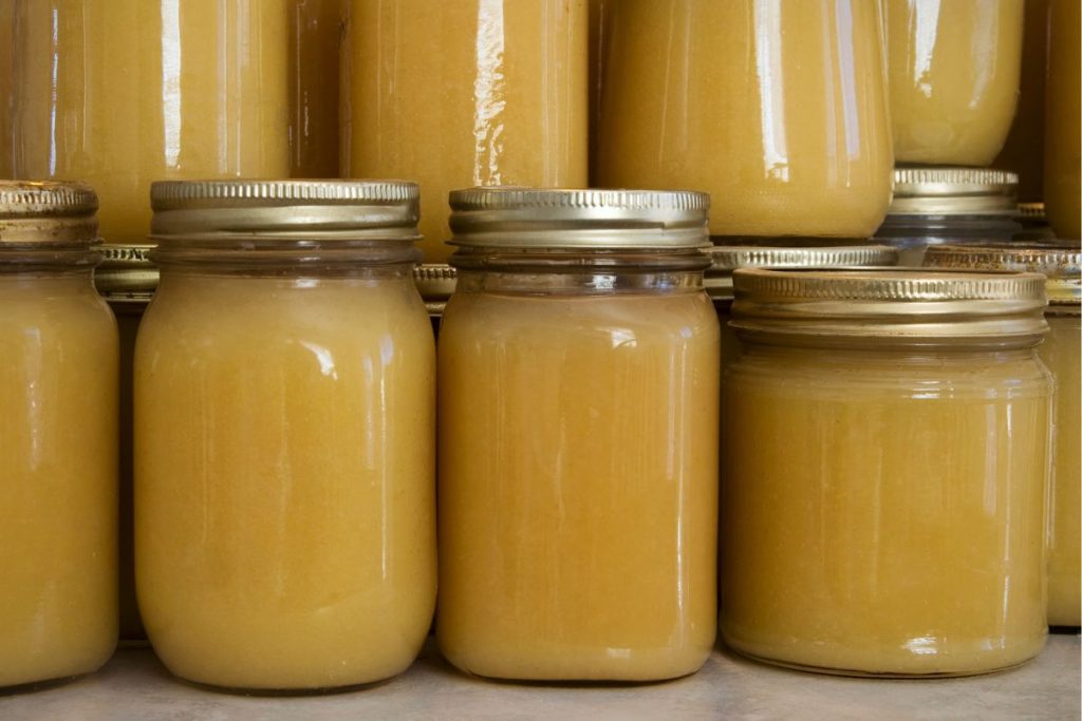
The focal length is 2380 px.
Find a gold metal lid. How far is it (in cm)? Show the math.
Position in the image: (891, 305)
Opposite edges: (734, 303), (1044, 307)
Size in the image = sqrt((1044 - 734)^2 + (307 - 303)^2) = 310 px
Physical size: about 8.3 cm
Depth = focal length * physical size / size in the image = 2380 * 8.3 / 310 = 63.7 cm
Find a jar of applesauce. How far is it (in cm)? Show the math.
Position in the image: (285, 436)
Opposite edges: (285, 181), (285, 686)
Size in the image = 686 - 181 = 505 px
Physical size: about 13.2 cm
Depth = focal length * physical size / size in the image = 2380 * 13.2 / 505 = 62.2 cm
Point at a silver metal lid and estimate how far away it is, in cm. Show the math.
Position in the image: (284, 209)
Opposite edges: (150, 205), (416, 211)
Size in the image = sqrt((416 - 150)^2 + (211 - 205)^2) = 266 px
Physical size: about 6.9 cm
Depth = focal length * physical size / size in the image = 2380 * 6.9 / 266 = 61.7 cm
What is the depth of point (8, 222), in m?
0.615
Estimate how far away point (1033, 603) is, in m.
0.658
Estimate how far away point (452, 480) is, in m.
0.641
